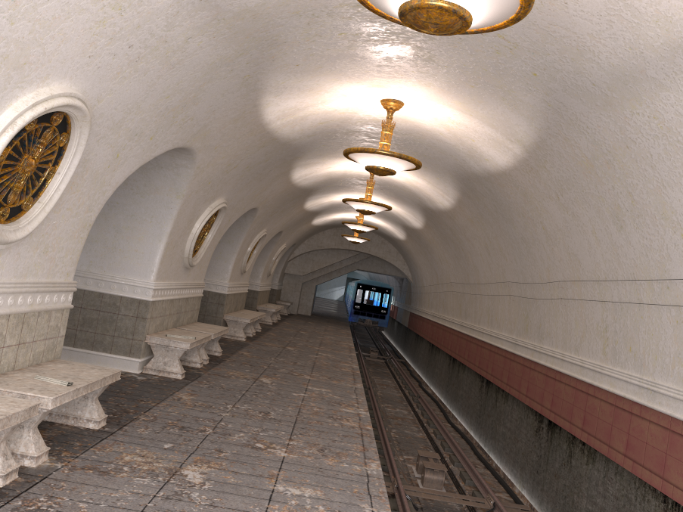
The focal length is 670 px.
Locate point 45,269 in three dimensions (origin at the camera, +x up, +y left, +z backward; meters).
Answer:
(-0.11, 2.48, -5.66)

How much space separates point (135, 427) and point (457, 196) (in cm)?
765

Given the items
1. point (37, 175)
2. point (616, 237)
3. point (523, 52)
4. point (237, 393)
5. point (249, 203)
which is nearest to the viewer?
point (37, 175)

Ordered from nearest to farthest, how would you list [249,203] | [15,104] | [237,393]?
[15,104] < [237,393] < [249,203]

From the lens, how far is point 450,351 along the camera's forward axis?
57.2ft

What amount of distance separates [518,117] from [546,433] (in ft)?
15.4

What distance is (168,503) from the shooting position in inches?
177

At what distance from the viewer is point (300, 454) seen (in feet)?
20.7

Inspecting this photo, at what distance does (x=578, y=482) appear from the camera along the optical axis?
803 cm

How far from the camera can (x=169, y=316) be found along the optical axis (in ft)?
33.3

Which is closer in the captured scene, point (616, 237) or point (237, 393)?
point (616, 237)

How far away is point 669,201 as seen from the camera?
18.5 ft

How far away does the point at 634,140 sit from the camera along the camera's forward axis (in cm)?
562

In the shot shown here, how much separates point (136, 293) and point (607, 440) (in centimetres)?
608

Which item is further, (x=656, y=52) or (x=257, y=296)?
(x=257, y=296)

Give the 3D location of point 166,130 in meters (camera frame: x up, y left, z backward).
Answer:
(1.24, 1.73, -6.62)

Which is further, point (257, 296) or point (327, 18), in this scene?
point (257, 296)

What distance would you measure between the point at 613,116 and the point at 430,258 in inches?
581

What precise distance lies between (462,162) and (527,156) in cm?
225

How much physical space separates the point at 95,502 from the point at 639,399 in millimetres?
5049

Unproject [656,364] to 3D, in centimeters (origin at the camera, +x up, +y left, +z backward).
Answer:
(-103, -301, -637)

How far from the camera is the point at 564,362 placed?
8865mm

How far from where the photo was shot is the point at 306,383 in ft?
34.5
